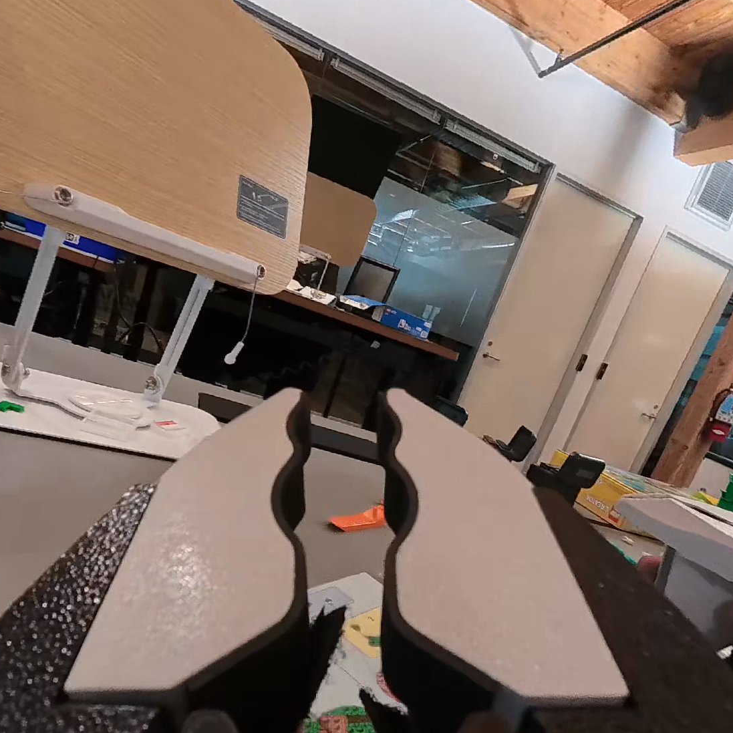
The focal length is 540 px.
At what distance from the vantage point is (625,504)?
24.9 centimetres

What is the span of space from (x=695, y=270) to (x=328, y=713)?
5.751m

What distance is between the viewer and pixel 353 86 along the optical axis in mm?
4082

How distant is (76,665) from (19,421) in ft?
1.277

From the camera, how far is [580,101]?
174.25 inches

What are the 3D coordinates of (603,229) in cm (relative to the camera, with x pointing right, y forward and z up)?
(195.3, 476.4, 107.6)

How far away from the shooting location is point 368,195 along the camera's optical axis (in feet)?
6.024

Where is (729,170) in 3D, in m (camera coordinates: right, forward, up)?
(2.994, 4.875, 1.557)

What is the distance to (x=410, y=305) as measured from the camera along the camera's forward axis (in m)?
4.437

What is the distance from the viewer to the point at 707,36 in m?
4.193

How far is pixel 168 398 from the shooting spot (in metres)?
0.602

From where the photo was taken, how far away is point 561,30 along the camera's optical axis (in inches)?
165.20

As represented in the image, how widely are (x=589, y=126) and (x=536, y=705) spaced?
5071 mm

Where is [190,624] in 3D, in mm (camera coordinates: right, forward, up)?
(-23, 66, -34)

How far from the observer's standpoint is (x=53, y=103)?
37.6cm
